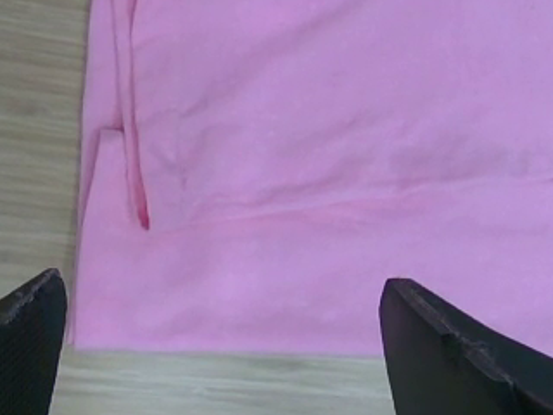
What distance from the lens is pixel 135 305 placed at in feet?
1.048

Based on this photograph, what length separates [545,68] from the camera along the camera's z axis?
36.0 cm

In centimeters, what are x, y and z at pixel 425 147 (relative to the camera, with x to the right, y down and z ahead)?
(7.6, -3.0, 35.0)

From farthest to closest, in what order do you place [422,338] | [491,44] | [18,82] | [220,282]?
[491,44] → [220,282] → [18,82] → [422,338]

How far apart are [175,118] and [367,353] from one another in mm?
154

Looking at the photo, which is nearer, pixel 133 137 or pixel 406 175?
pixel 133 137

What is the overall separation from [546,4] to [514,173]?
0.293 ft

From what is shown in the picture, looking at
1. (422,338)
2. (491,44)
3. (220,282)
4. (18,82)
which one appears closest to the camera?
(422,338)

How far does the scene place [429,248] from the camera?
0.354 metres

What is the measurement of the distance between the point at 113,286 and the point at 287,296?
0.085 m

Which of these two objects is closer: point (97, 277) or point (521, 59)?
point (97, 277)

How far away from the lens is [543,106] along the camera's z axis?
0.362 metres

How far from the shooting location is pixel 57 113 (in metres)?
0.306

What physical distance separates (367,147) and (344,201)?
0.095 feet

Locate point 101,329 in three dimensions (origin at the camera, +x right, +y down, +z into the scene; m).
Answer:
(-0.083, 0.057, 0.315)

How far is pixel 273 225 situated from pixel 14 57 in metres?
0.143

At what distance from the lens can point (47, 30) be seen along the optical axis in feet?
0.991

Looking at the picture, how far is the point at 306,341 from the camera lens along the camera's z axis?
0.342 meters

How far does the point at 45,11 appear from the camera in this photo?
301 mm

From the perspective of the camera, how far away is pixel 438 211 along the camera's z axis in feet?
1.161

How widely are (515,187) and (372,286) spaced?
93 millimetres

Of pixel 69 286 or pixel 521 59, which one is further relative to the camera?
pixel 521 59

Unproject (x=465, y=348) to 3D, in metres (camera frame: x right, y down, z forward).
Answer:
(0.028, 0.021, 0.101)
